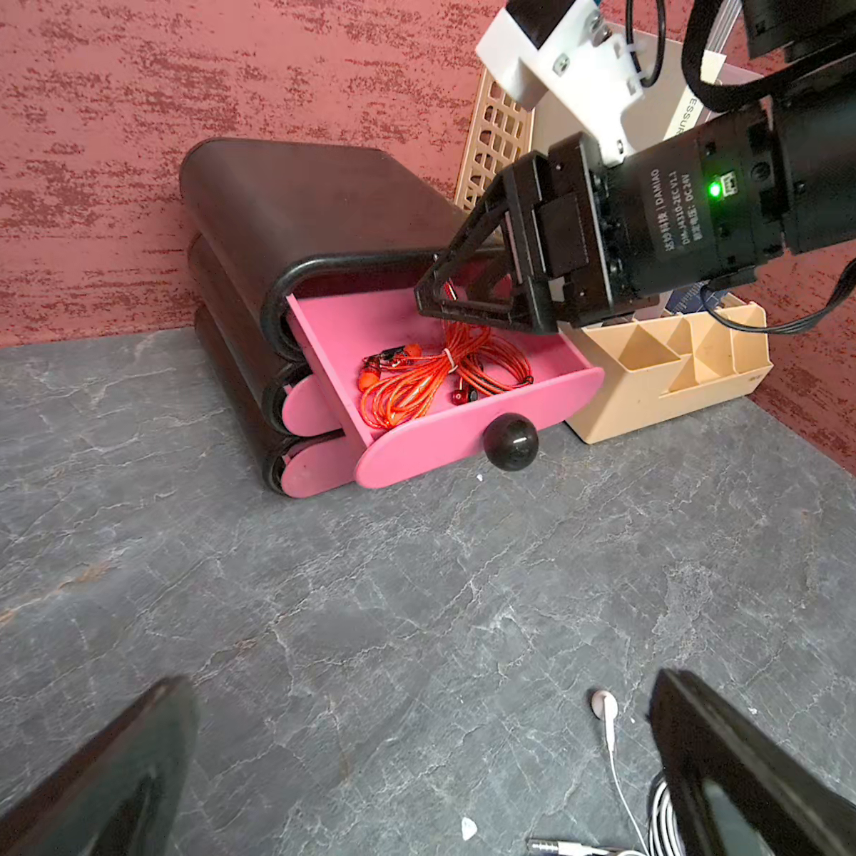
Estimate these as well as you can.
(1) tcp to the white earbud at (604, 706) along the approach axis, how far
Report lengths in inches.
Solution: 5.1 inches
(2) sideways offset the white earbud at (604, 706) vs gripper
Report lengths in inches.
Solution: 4.4 inches to the right
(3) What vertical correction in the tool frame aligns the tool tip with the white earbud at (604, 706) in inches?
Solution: 7.7 inches down
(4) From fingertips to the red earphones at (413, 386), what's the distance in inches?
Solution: 7.7 inches
